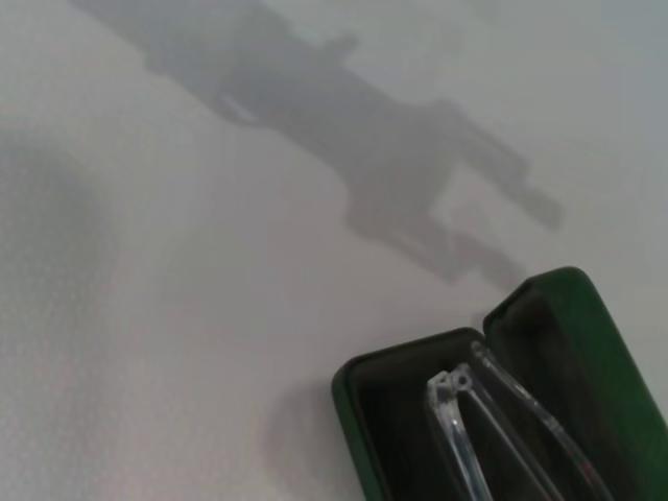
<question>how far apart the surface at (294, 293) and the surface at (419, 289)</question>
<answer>5.5 cm</answer>
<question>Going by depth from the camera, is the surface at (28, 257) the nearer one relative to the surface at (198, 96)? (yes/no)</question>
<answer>yes</answer>
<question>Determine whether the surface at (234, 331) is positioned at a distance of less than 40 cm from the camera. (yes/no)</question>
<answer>yes</answer>
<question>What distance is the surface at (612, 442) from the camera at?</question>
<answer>18.8 cm</answer>
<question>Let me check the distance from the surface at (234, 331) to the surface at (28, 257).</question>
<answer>7.7 cm</answer>
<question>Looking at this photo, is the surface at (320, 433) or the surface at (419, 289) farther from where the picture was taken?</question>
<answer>the surface at (419, 289)</answer>
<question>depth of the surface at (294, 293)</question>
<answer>25.2 cm</answer>
